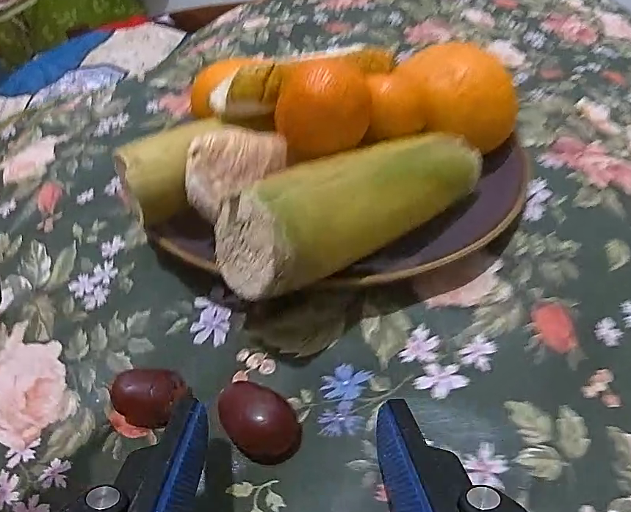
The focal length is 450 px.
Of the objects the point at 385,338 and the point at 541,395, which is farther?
the point at 385,338

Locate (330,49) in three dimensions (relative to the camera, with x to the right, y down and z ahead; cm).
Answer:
(1.5, -17.9, 36.4)

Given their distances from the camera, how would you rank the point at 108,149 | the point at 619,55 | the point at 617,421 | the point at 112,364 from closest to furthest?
the point at 617,421, the point at 112,364, the point at 108,149, the point at 619,55

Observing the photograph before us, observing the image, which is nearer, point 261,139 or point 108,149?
point 261,139

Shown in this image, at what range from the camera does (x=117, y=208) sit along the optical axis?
0.717 ft

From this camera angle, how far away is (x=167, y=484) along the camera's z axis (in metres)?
0.077

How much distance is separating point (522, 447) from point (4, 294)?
8.96 inches

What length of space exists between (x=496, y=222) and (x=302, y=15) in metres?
0.408

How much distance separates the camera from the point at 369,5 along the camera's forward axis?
16.63 inches

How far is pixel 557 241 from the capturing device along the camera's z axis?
0.171 m

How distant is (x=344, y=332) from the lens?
15.8 cm

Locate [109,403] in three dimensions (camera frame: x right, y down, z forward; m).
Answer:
(-0.074, 0.052, 0.145)

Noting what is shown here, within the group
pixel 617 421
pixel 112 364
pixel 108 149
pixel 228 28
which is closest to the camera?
pixel 617 421

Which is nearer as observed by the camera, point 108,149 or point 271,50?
point 108,149

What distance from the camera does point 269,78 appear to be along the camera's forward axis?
0.537 feet

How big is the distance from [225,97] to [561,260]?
0.484ft

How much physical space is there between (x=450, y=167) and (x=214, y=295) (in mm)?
106

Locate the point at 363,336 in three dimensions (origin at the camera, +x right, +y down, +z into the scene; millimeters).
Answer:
(17, 28, 156)

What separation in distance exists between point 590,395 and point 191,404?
12.6 centimetres

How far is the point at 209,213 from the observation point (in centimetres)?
16.0

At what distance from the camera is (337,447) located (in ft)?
0.414

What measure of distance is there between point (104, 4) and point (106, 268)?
157.5 cm

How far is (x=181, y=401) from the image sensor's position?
108 millimetres
